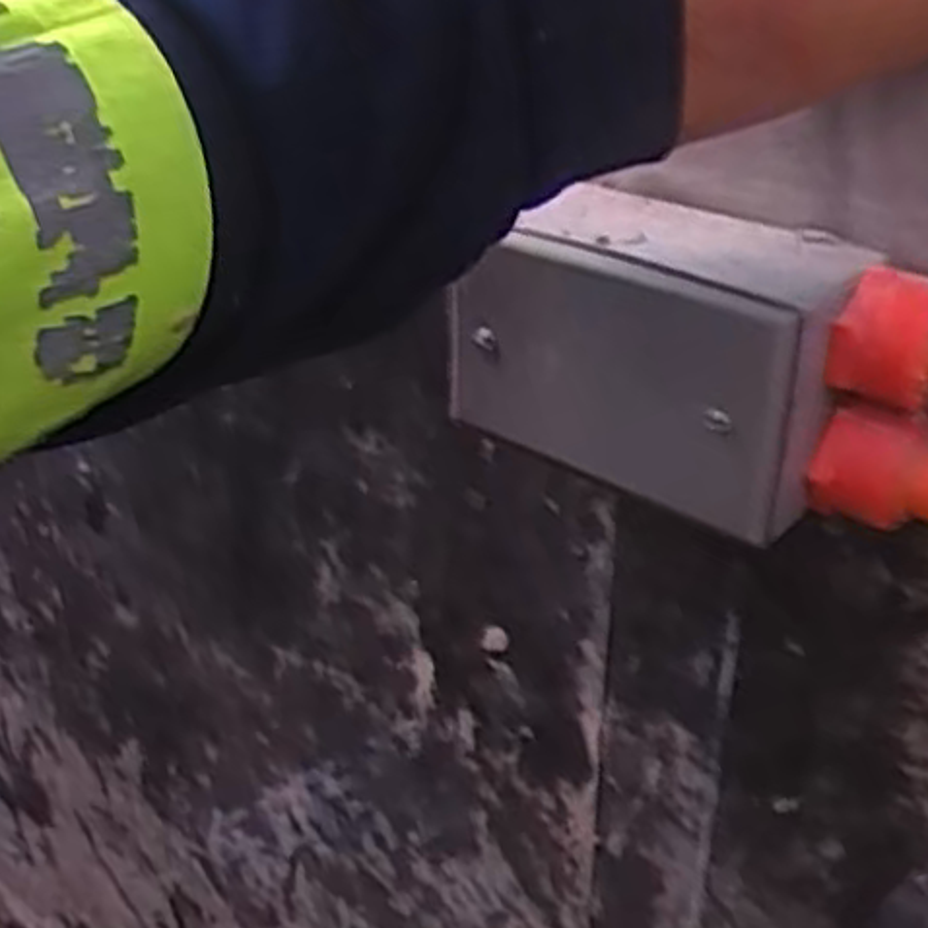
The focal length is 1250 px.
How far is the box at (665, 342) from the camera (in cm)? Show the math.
Opposite edges: (450, 288), (829, 405)
Physical size ≈ 11.7 cm
Size in the image = √((829 - 450)² + (405 - 288)²) = 397 px
Distance from the camera = focal length × physical size / size in the image = 1250 × 11.7 / 397 = 36.8 cm
